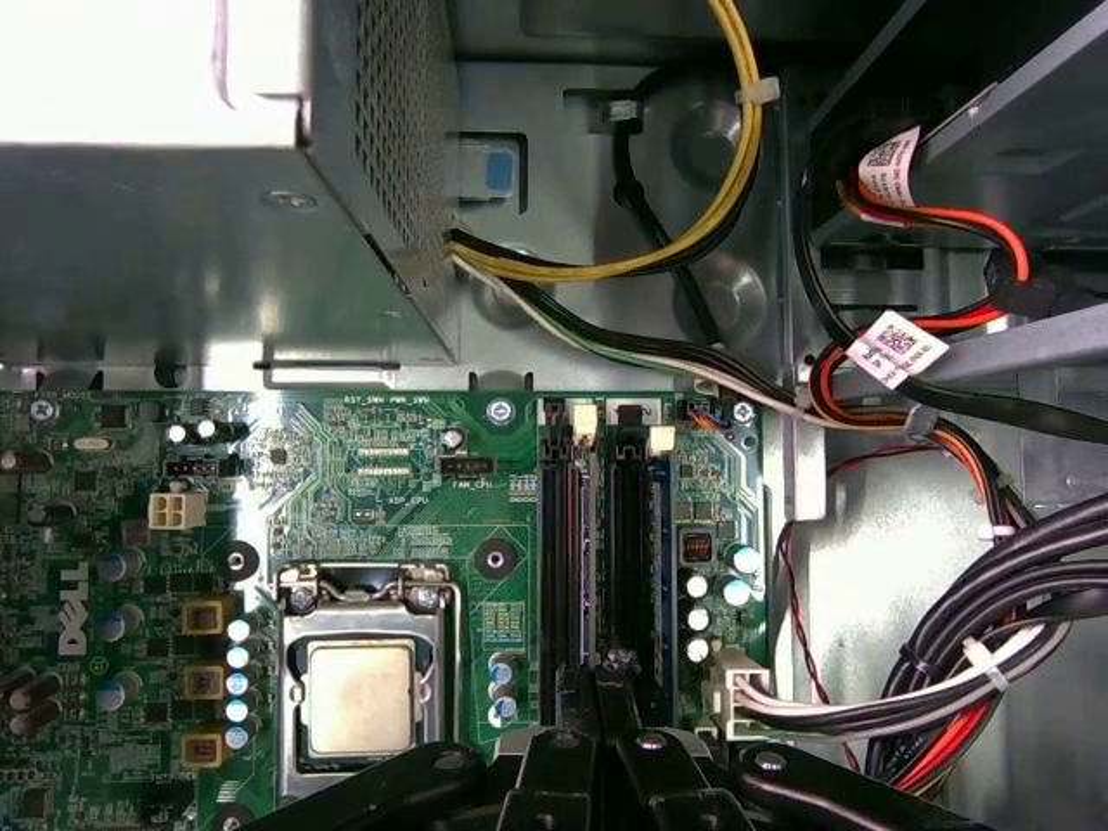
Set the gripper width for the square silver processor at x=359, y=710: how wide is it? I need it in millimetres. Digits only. 31
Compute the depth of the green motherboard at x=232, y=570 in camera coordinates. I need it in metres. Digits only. 0.198
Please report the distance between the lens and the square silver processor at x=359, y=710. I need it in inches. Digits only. 7.6
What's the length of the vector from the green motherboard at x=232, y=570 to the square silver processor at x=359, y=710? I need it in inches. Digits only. 2.1
